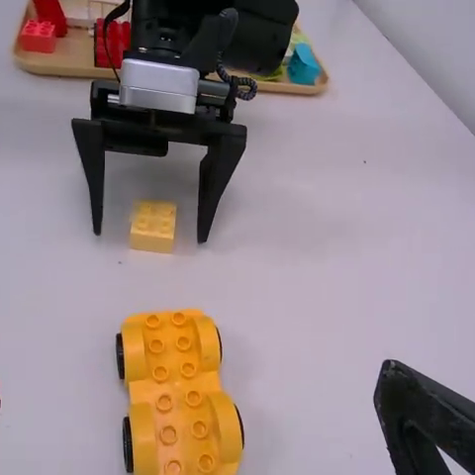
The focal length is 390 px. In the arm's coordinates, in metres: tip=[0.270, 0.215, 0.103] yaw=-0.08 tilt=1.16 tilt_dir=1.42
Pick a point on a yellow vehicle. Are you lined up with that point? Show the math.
Yellow vehicle: at (182, 427)
Spot straight below the gripper: (149, 472)
Offset right in the picture ≈ 0.017 m
Offset up in the picture ≈ 0.022 m
Picture right, in the arm's axes = (cos(yaw), sin(yaw)) = (cos(-0.08), sin(-0.08)) = (0.997, -0.080)
Picture up, in the arm's axes = (-sin(yaw), cos(yaw)) = (0.080, 0.997)
Move = offset right · picture right + offset up · picture up = 0.017 · (0.997, -0.080) + 0.022 · (0.080, 0.997) = (0.019, 0.021) m
Target = tip + move = (0.270, 0.215) + (0.019, 0.021) = (0.289, 0.236) m
Length of the move = √(0.019² + 0.021²) = 0.028 m
Lined up (within 0.02 m)? 0.028 ≥ 0.02, so no
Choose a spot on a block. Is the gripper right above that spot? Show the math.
Block: at (151, 233)
Spot straight below the gripper: (149, 472)
Offset right in the picture ≈ -0.007 m
Offset up in the picture ≈ 0.158 m
Picture right, in the arm's axes = (cos(yaw), sin(yaw)) = (cos(-0.08), sin(-0.08)) = (0.997, -0.080)
Picture up, in the arm's axes = (-sin(yaw), cos(yaw)) = (0.080, 0.997)
Move = offset right · picture right + offset up · picture up = -0.007 · (0.997, -0.080) + 0.158 · (0.080, 0.997) = (0.006, 0.158) m
Target = tip + move = (0.270, 0.215) + (0.006, 0.158) = (0.276, 0.373) m
Length of the move = √(0.006² + 0.158²) = 0.158 m
Lined up (within 0.02 m)? 0.158 ≥ 0.02, so no
